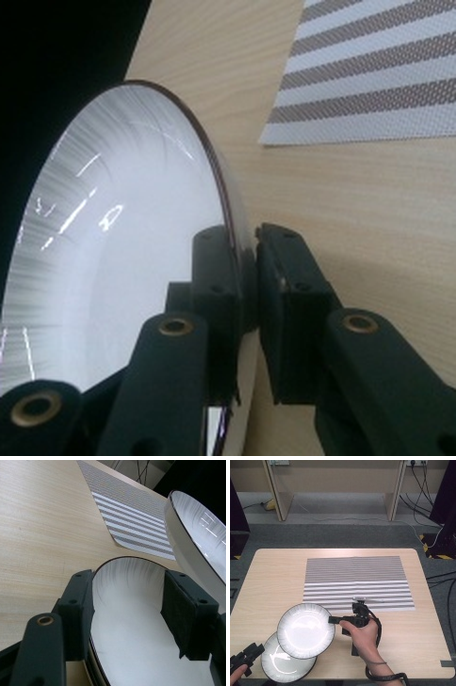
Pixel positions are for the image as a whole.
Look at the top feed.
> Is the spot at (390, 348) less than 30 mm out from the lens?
no
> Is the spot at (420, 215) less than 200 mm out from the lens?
yes
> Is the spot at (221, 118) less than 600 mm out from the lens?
yes
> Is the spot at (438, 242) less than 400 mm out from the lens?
yes
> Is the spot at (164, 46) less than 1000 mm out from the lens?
yes
